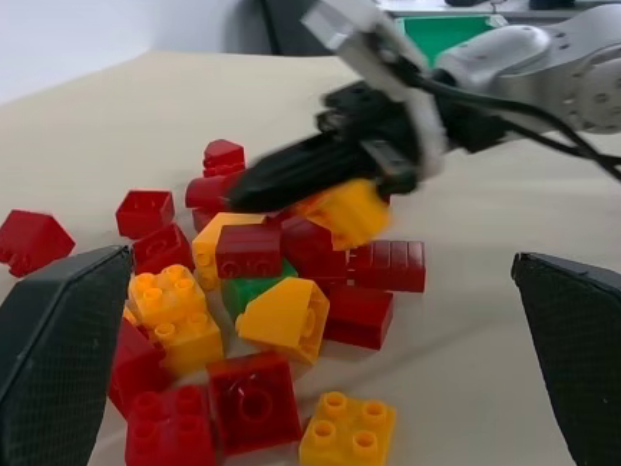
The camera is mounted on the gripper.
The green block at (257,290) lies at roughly 27 centimetres from the camera.
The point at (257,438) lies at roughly 22 centimetres from the camera.
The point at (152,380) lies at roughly 24 centimetres from the camera.
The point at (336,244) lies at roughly 28 centimetres from the camera.
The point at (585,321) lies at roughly 8 centimetres from the camera.
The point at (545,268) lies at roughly 10 centimetres from the camera.
